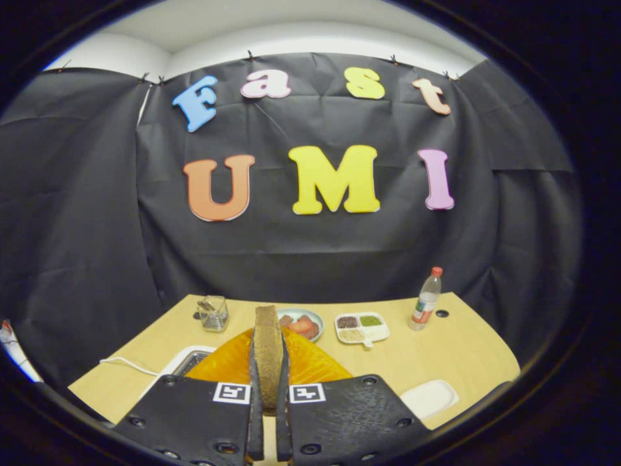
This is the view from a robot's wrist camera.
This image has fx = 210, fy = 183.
How much farther pixel [220, 134] is than the white toaster located at [186, 362] from the camera: 527 mm.
The red-capped bottle located at [427, 299] sits 501 mm from the camera.
Pixel [195, 157] lies at roughly 758 mm from the camera.
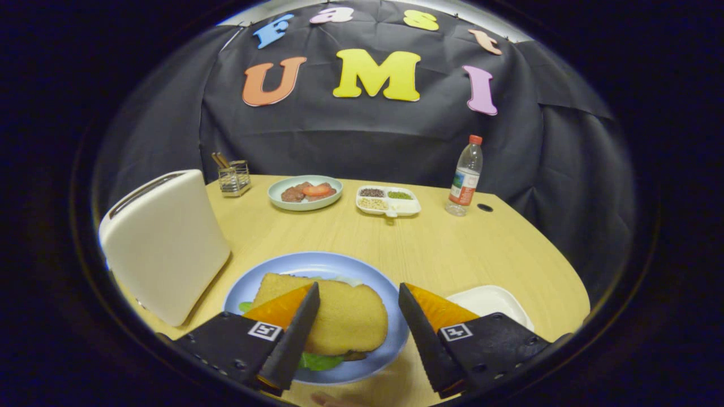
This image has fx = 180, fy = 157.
How much farther the divided white dish located at [407, 208] is than the blue plate located at [317, 265] from the camera: 201 mm.
The plastic bottle located at [465, 174] sits 386 mm from the camera.
Pixel [433, 243] lies at roughly 320 mm from the camera.
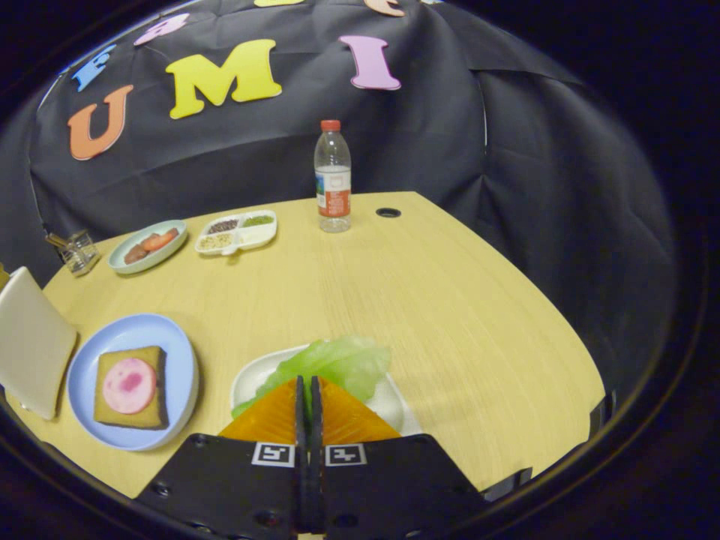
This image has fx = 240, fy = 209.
How much farther the bench located at [432, 315] is than the white tray located at [248, 376] from the camera: 84 mm.
Pixel [137, 262] sits 301 mm from the camera.
Pixel [225, 170] lies at roughly 577 mm from the camera.
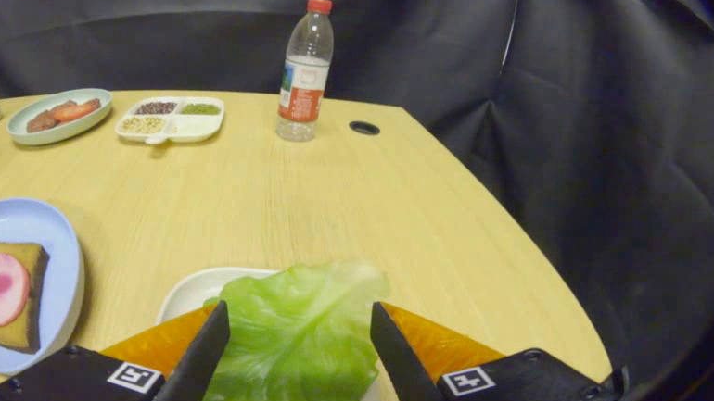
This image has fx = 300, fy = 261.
The red cap located at [320, 6] sits 300 mm from the camera.
Pixel [401, 123] lies at roughly 605 mm from the camera.
